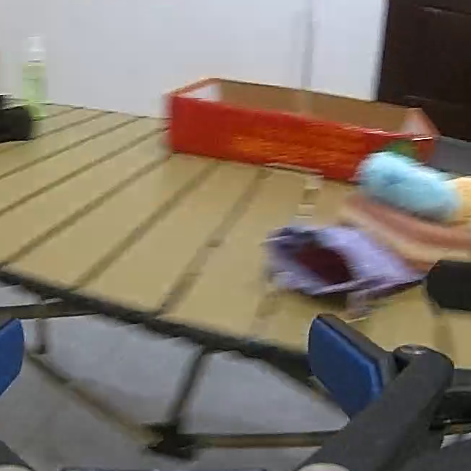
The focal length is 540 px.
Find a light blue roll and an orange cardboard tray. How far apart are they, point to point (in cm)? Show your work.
Light blue roll: at (408, 185), depth ≈ 39.0 cm
Orange cardboard tray: at (288, 132), depth ≈ 61.9 cm
Offset across the image ≈ 7.7 cm
Depth offset = 61.9 - 39.0 = 22.9 cm
Total distance = √(offset across the image² + depth offset²) = √(7.7² + 22.9²) = 24.2 cm
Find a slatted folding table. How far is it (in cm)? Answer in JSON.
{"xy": [43, 197], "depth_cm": 49.6}
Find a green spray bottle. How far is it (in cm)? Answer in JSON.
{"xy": [33, 77], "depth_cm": 81.0}
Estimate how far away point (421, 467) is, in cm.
5.7
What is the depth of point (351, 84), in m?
1.729
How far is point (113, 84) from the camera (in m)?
2.061
